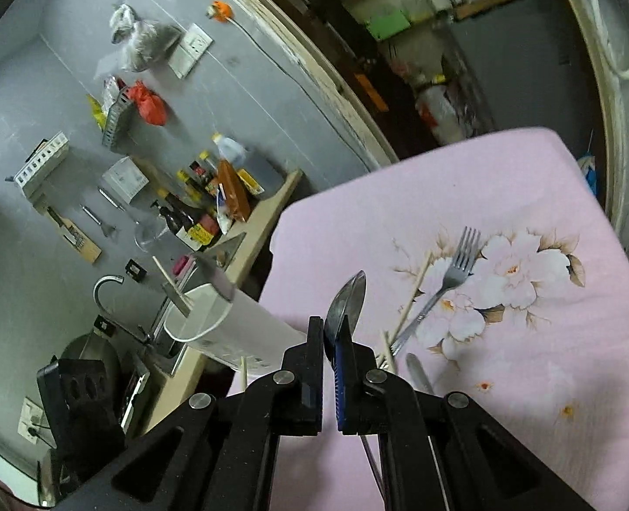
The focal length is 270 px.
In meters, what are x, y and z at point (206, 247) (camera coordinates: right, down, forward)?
(-0.389, -0.028, 0.912)

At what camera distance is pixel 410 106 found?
46.41 inches

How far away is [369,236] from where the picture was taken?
0.358 metres

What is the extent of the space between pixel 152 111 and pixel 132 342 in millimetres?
768

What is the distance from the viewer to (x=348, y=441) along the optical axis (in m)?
0.192

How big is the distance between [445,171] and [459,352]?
0.241 meters

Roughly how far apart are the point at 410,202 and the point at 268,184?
0.501 meters

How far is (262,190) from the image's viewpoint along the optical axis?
2.466 ft

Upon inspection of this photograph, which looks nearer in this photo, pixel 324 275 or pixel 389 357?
pixel 389 357

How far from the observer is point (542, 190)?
204mm

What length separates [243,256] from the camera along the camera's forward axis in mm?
608

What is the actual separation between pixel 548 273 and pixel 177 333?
41.6 centimetres

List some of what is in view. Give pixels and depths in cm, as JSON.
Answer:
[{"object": "steel spoon", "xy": [346, 300], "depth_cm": 12.4}]

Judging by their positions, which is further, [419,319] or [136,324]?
[136,324]

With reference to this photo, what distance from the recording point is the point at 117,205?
802mm

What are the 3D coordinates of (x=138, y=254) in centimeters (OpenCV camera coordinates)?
(-65.5, -0.5, 84.5)

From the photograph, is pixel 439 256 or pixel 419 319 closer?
pixel 419 319

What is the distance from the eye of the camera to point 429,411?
0.064 m
